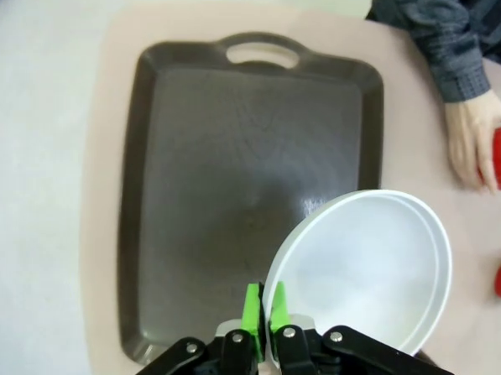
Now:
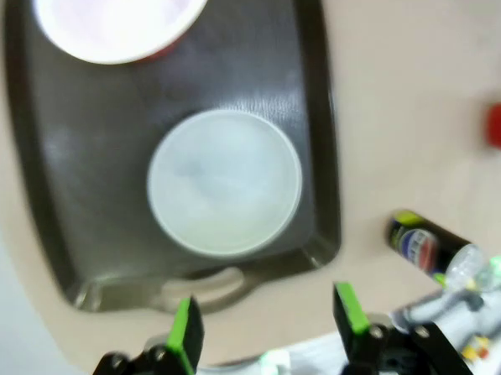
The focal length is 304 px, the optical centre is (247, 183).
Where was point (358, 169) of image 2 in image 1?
hidden
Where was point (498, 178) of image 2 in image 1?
out of view
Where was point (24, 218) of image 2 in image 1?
[111, 281]
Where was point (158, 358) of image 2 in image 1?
on the gripper
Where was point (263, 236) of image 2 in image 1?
hidden
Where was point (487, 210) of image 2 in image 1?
[486, 349]
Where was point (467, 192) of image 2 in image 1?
[469, 333]
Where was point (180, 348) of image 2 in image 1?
on the gripper
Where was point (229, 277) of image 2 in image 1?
hidden
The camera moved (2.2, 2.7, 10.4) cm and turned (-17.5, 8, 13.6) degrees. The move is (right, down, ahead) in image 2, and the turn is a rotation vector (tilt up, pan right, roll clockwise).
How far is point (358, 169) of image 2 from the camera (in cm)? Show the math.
Match in image 1: hidden, so can't triangulate
Estimated depth ~ 33.3 cm
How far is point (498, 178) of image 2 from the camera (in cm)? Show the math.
Match in image 1: out of view, so can't triangulate
Estimated depth ~ 44.3 cm
